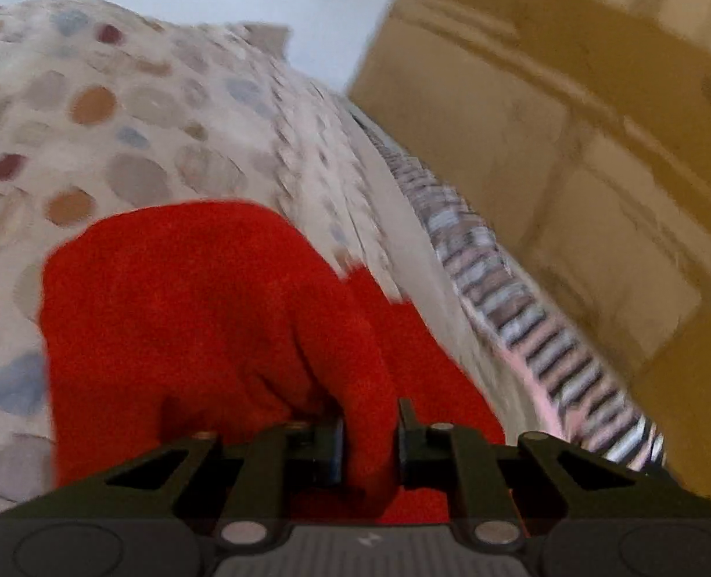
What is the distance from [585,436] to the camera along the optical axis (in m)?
0.41

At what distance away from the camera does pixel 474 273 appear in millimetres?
607

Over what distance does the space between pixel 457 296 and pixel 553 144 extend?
50.7 centimetres

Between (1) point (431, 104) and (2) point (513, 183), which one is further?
(1) point (431, 104)

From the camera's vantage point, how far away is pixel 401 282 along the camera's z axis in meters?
0.43

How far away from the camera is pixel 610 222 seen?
2.279 ft

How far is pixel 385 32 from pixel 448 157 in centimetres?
59.9

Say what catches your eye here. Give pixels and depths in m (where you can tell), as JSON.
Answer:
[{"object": "red garment", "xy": [204, 319]}, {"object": "dotted bedspread", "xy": [93, 104], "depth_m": 0.382}]

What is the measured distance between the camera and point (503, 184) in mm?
904

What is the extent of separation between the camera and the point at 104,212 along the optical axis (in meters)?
0.32

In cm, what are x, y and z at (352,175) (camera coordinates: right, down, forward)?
(-0.4, -14.8, 55.5)

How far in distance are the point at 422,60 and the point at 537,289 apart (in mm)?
783

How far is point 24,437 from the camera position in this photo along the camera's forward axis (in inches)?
6.99

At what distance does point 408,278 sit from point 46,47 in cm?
53.2

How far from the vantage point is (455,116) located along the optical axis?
3.368 ft

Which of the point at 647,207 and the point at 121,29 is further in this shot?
the point at 647,207

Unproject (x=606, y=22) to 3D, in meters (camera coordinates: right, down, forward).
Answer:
(0.508, -0.558, 0.654)

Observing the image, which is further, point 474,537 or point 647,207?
point 647,207
